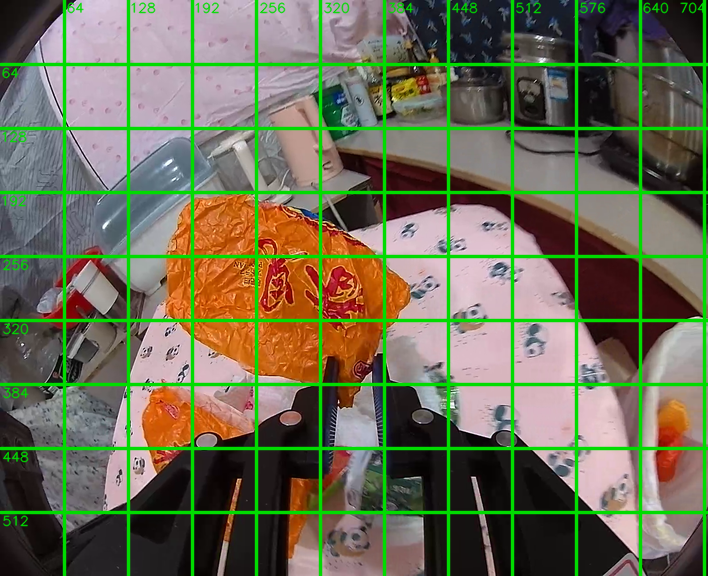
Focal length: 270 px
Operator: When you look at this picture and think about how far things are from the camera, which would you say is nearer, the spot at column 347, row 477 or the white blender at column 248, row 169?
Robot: The spot at column 347, row 477
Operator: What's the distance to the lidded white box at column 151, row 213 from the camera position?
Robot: About 50.6 cm
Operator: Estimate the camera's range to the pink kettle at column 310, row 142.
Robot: About 62.5 cm
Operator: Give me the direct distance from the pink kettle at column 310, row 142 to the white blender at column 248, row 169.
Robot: About 17.7 cm
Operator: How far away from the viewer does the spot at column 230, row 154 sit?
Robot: About 58.2 cm
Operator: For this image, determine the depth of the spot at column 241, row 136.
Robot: About 57.2 cm
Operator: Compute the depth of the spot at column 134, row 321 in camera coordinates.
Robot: About 54.8 cm
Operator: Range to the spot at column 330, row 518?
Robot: About 16.9 cm
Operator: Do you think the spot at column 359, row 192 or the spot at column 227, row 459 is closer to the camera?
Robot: The spot at column 227, row 459
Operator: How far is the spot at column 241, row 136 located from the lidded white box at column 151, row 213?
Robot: About 30.0 cm
